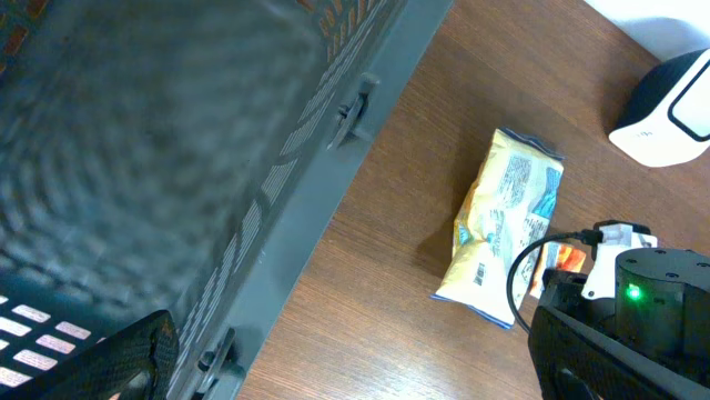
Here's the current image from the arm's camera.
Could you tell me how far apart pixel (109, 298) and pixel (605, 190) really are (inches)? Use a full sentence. The straight-line distance between pixel (109, 298) and pixel (605, 190) is 24 inches.
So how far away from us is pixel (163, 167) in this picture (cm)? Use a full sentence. In this image, the depth of pixel (163, 167) is roughly 36 centimeters.
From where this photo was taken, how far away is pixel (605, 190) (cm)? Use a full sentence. Seen from the camera, pixel (605, 190) lies at a depth of 48 centimeters.
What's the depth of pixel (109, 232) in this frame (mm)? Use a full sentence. Looking through the camera, pixel (109, 232) is about 349 millimeters away.
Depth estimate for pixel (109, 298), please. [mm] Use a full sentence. The z-distance from the camera to pixel (109, 298) is 349 millimeters.
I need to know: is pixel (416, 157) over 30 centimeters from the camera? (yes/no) Yes.
